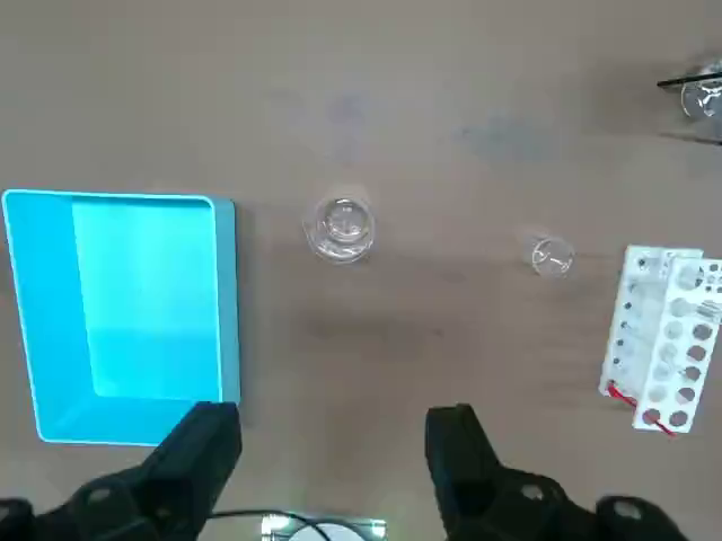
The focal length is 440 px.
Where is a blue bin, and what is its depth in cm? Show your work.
Pixel: (226, 306)
Opposite edges: (119, 194), (124, 444)
Size in pixels = √((124 − 119)² + (444 − 194)²) = 250 px
Physical size ≈ 33.8 cm
Depth = focal length × physical size ÷ size in pixels = 440 × 33.8 ÷ 250 = 59.5 cm
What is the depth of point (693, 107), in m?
0.541
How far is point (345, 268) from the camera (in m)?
0.606
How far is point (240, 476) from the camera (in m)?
0.690
